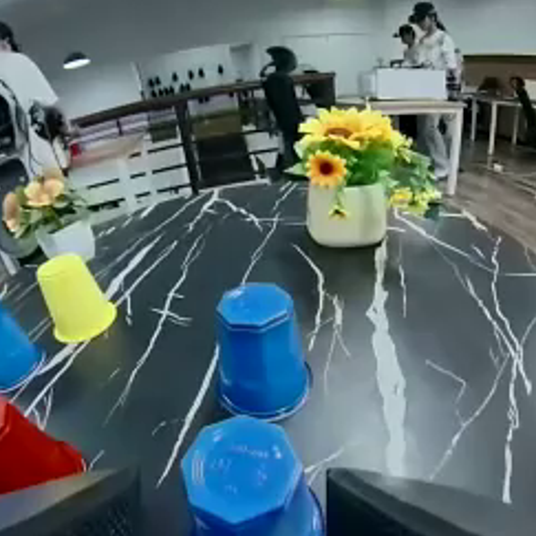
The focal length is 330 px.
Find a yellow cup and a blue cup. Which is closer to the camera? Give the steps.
Yellow cup: at (78, 305), depth ≈ 33.5 cm
Blue cup: at (263, 380), depth ≈ 22.0 cm
Comparison: 22.0 < 33.5
Answer: blue cup
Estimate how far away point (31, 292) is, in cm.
46.4
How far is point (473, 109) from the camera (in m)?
3.978
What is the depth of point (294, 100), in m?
1.909
